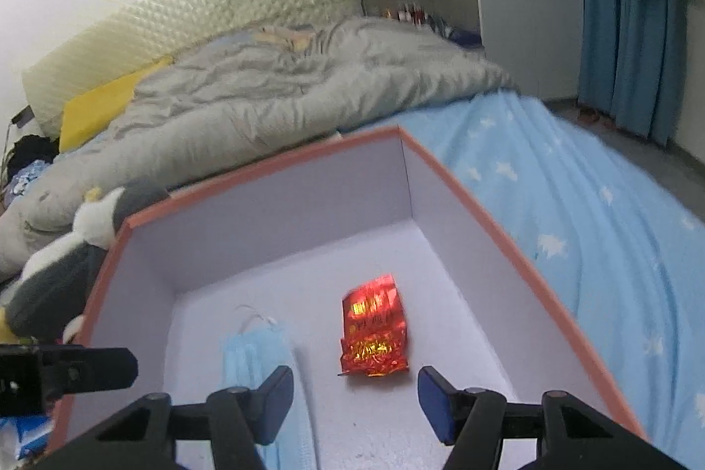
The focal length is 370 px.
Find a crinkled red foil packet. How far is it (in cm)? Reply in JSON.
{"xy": [375, 329], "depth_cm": 29.8}
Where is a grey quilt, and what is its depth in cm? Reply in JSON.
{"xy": [226, 107], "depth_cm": 58.1}
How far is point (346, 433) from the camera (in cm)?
26.1
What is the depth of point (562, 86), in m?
1.65
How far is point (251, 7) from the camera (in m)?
1.34
